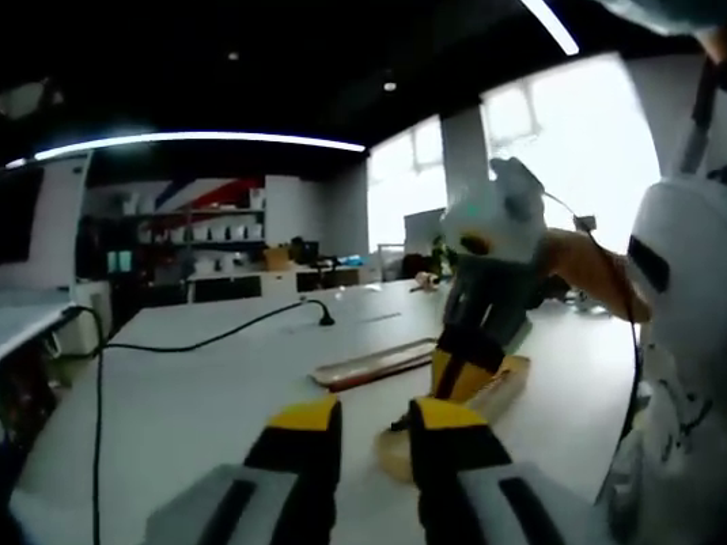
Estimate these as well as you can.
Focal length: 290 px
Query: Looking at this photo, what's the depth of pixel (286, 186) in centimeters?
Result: 540.8 centimetres
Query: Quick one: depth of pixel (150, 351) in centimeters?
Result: 41.9 centimetres
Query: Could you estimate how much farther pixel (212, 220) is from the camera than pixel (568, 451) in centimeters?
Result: 442.4 centimetres
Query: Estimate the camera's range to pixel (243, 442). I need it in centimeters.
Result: 20.9 centimetres
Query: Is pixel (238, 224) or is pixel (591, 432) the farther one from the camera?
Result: Pixel (238, 224)
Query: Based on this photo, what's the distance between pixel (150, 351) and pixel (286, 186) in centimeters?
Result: 545.0 centimetres
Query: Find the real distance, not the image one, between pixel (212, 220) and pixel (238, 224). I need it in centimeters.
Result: 50.4 centimetres
